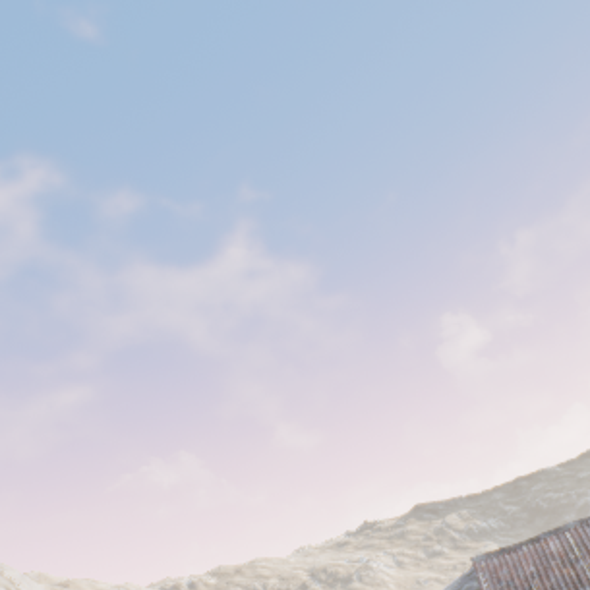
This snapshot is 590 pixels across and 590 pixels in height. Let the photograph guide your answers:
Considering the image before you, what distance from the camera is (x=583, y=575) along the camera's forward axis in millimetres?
15259

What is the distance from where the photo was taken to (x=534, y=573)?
52.6 ft

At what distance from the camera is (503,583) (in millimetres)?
16224

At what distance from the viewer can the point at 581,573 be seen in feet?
50.3
